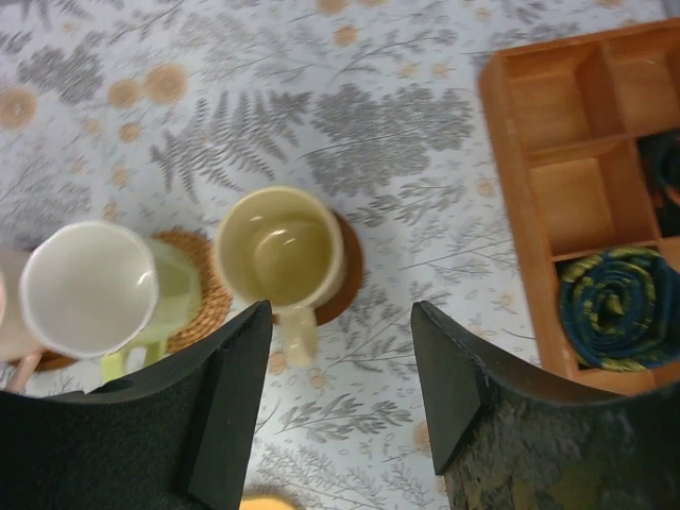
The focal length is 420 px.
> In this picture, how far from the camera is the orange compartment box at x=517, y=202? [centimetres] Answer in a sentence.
The orange compartment box at x=517, y=202 sits 33.8cm from the camera.
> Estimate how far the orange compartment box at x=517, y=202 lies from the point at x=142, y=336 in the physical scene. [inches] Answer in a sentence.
Between the point at x=142, y=336 and the orange compartment box at x=517, y=202, the distance is 11.5in.
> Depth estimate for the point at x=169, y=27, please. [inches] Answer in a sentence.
The range from the camera to the point at x=169, y=27 is 15.5in.
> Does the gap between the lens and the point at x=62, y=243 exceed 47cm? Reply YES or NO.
NO
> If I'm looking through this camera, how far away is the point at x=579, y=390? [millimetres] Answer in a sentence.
The point at x=579, y=390 is at a depth of 71mm.
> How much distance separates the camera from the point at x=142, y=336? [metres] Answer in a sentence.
Seen from the camera, the point at x=142, y=336 lies at a depth of 0.252m.
